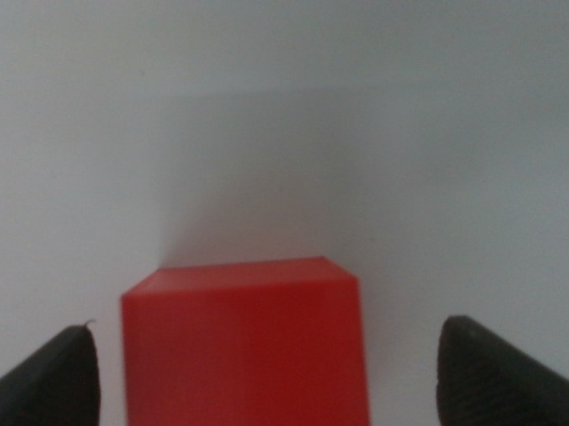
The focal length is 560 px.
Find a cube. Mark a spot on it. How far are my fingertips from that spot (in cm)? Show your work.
Where the fingertips would meet: pixel (271, 358), depth ≈ 11.9 cm
Cube: pixel (242, 357), depth ≈ 12.1 cm
Forward = object depth − fingertip depth = 12.1 − 11.9 = 0.2 cm
Right of the fingertips ≈ -0.6 cm
Down from the fingertips ≈ 0.0 cm
Straight-line distance = √(forward² + right² + down²) = √(0.2² + (-0.6)² + 0.0²) = 0.6 cm
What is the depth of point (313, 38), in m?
0.169
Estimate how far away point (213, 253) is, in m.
0.169
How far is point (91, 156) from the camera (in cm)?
16.8
